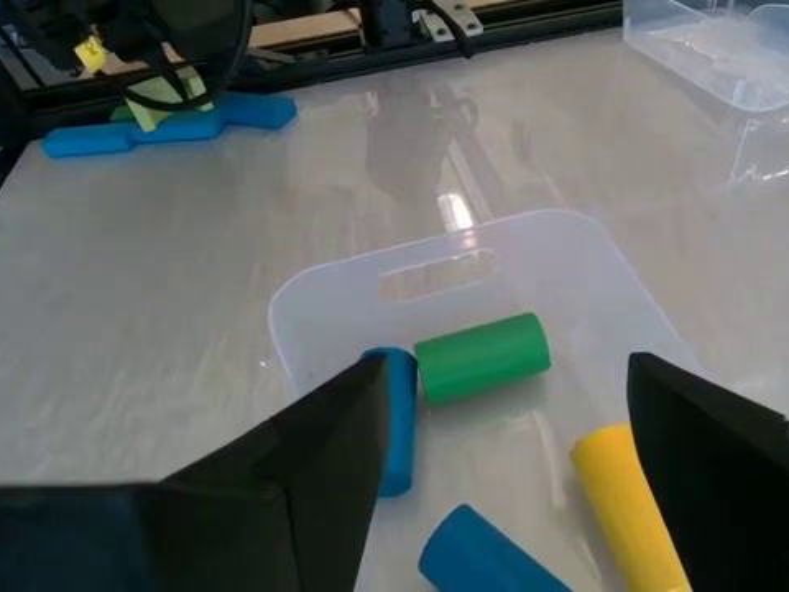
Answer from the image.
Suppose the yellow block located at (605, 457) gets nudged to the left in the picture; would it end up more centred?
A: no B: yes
B: yes
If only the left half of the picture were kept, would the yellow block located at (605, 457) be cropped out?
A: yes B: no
A: yes
